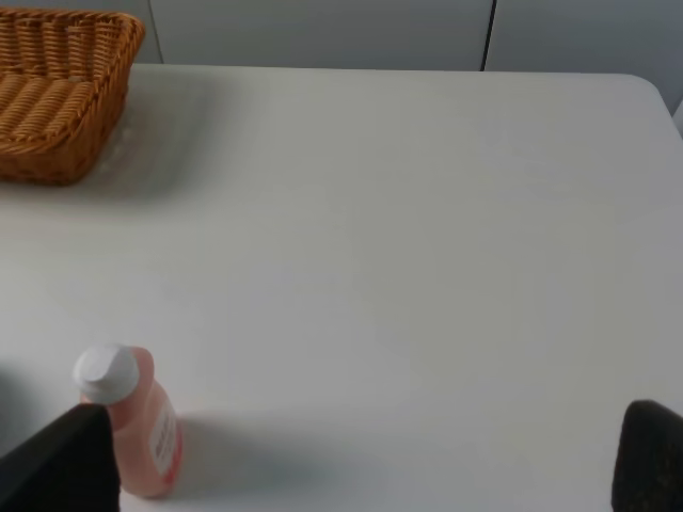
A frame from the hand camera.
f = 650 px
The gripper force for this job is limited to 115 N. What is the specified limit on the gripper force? 115 N
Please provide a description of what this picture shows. A pale tabletop holds a pink bottle with a white lid and a brown wicker basket, with dark gripper fingers visible at the lower edges of the view.
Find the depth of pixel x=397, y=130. 60.6cm, roughly.
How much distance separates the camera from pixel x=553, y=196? 55.0cm or so.
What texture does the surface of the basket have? The basket has a woven, wicker-like texture.
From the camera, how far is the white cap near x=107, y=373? The camera is 29.4cm from the white cap near x=107, y=373.
